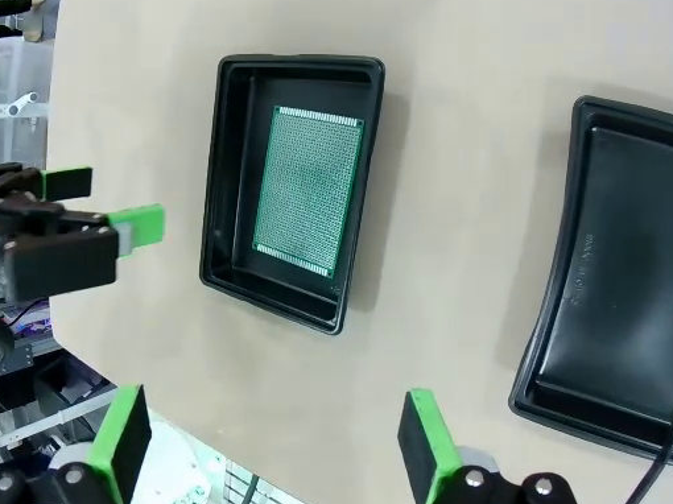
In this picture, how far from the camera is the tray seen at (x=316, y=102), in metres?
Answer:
Roughly 0.338 metres
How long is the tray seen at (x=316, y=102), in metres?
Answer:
Roughly 0.191 metres
